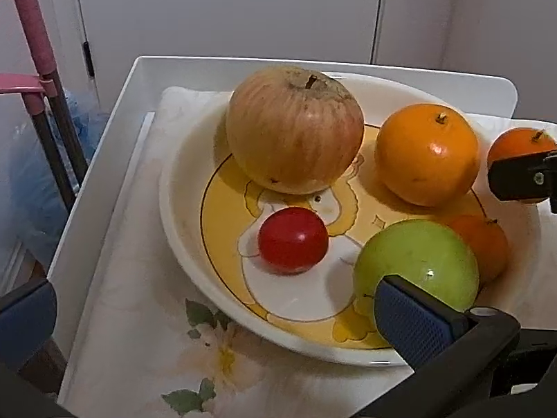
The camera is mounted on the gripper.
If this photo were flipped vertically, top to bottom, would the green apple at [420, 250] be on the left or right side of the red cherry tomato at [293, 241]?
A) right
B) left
A
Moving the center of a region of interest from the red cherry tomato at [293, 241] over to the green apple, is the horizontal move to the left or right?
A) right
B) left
A
